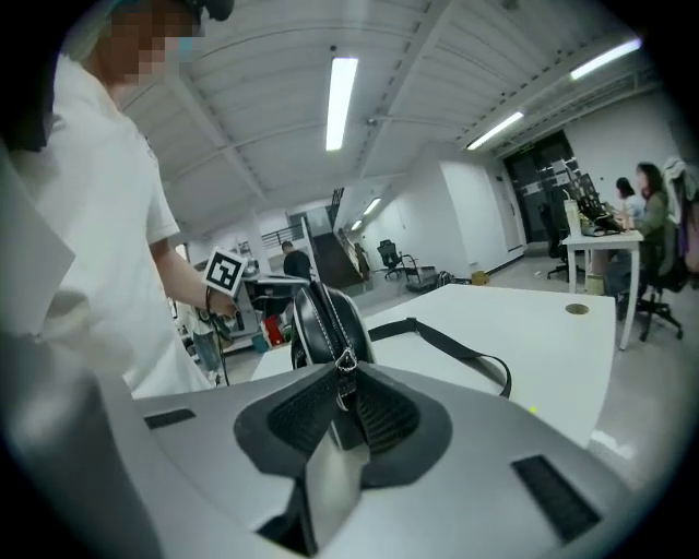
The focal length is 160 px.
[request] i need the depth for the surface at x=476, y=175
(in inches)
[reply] 101.4
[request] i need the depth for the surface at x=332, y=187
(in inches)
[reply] 123.6
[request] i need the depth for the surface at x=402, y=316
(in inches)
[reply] 20.7
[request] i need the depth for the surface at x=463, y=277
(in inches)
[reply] 111.8
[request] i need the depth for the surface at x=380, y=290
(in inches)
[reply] 142.5
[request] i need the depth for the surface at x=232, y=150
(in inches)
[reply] 55.6
